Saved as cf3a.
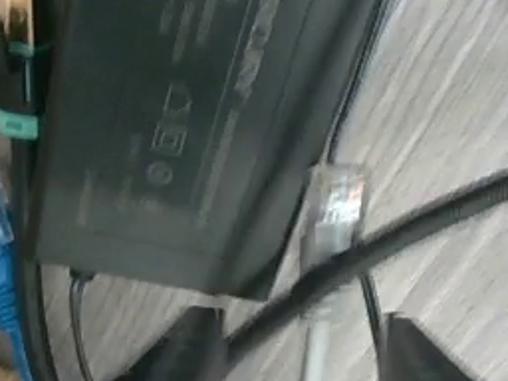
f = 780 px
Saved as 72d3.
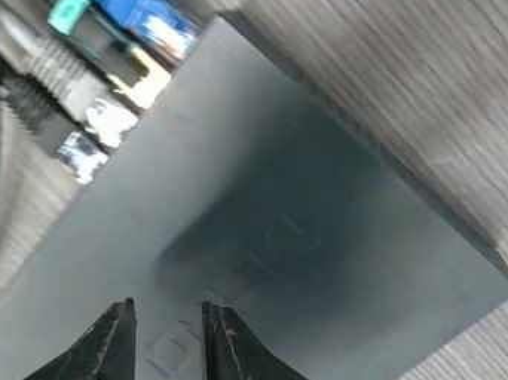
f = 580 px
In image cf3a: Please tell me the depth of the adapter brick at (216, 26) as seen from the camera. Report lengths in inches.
6.1
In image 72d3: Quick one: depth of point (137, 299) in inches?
6.3
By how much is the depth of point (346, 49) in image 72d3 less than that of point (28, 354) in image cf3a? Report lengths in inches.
2.4
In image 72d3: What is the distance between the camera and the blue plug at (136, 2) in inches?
5.8
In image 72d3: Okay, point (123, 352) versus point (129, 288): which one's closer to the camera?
point (123, 352)
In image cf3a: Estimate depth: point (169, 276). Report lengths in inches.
7.2
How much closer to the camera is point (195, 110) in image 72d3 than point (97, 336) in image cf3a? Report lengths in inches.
3.7
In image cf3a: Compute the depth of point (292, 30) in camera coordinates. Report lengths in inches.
6.2
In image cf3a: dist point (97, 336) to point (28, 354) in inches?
0.9
